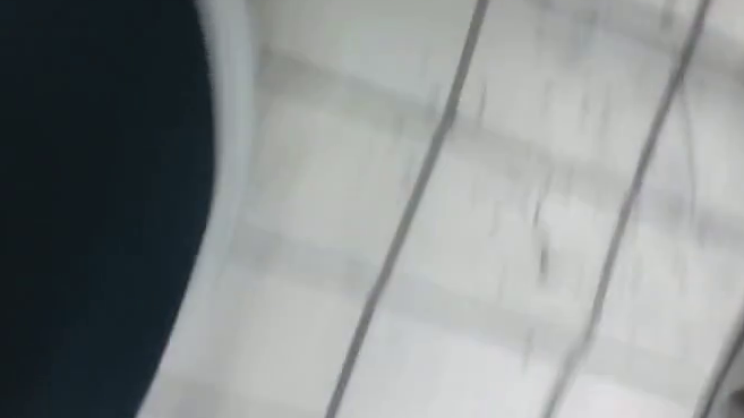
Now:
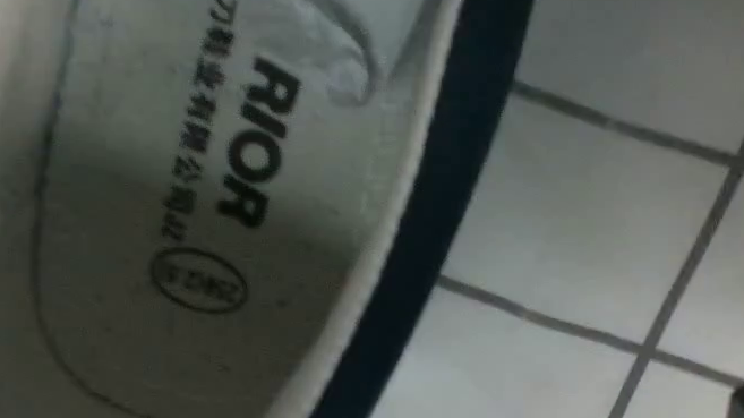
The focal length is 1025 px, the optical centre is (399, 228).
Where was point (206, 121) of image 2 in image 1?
out of view
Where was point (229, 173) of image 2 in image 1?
out of view
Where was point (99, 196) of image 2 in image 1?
out of view
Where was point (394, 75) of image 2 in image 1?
out of view
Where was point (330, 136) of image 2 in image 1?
out of view
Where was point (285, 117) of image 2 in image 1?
out of view
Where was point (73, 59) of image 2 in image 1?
out of view
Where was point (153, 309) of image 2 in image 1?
out of view
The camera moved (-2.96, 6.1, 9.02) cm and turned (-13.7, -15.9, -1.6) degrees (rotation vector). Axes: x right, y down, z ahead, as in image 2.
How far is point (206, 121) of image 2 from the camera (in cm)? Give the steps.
In image 1: out of view, so can't triangulate
Depth ≈ 16.4 cm
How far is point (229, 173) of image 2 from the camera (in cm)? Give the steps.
In image 1: out of view, so can't triangulate
Depth ≈ 16.7 cm
